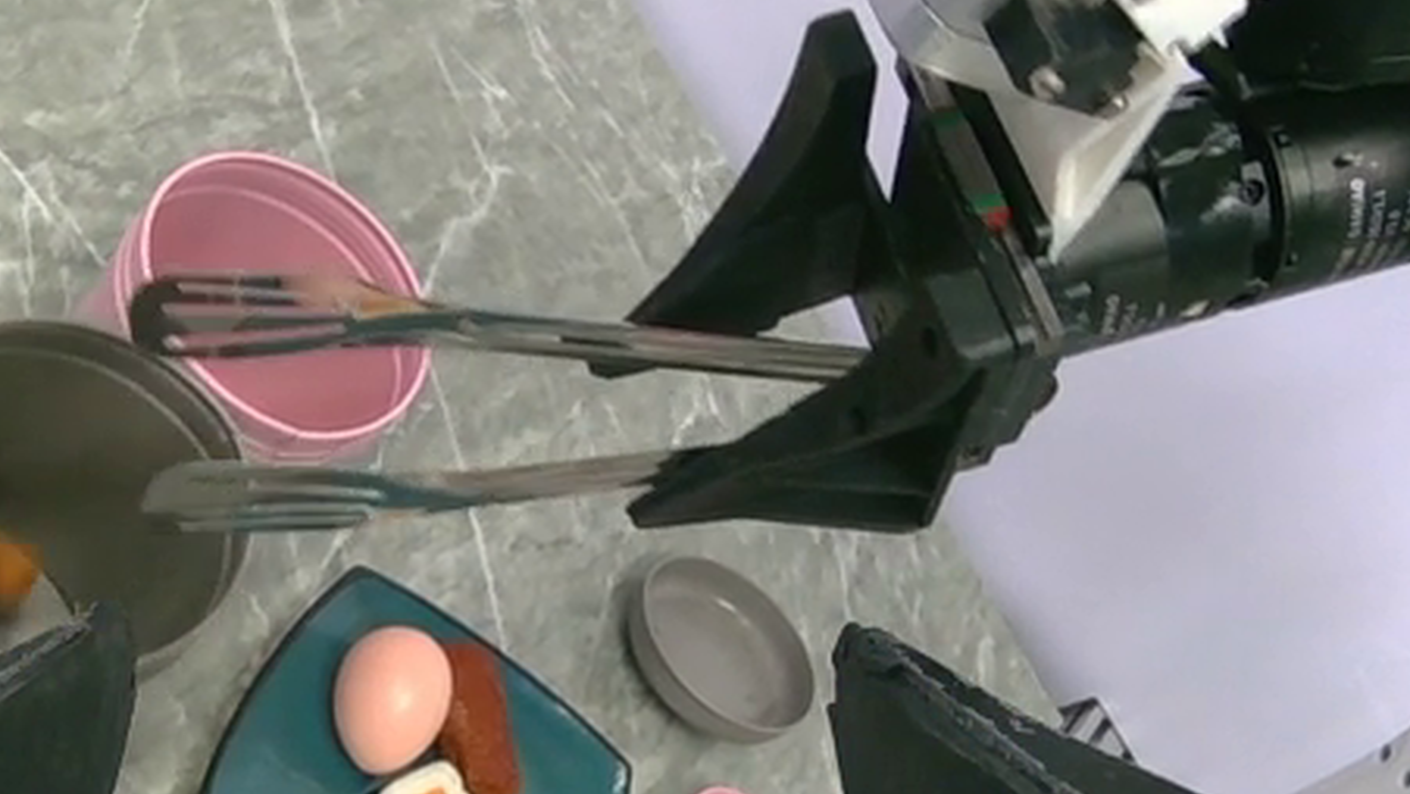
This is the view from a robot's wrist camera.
What does the pink egg-like ball @ (x=395, y=683) measure across in inches? Just the number.
Answer: 1.8
